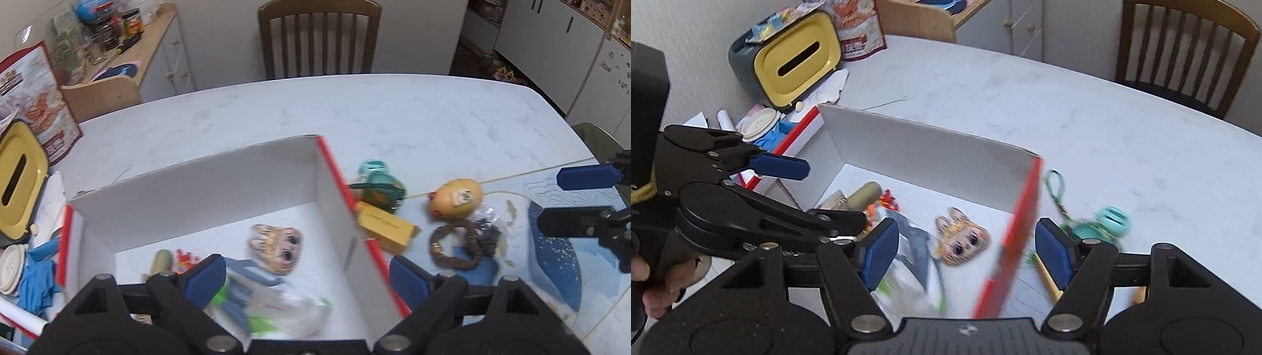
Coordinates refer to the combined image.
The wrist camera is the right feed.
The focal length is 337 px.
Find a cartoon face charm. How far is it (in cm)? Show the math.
Position in the image: (963, 240)
Edge pixels: (935, 223), (977, 255)
Apparent span = √((977 - 935)² + (255 - 223)²) = 53 px
True span ≈ 5.4 cm
Depth = focal length · true span / apparent span = 337 · 5.4 / 53 = 34.3 cm
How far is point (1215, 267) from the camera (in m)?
0.287
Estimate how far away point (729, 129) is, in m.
0.523
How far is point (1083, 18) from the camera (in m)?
1.097
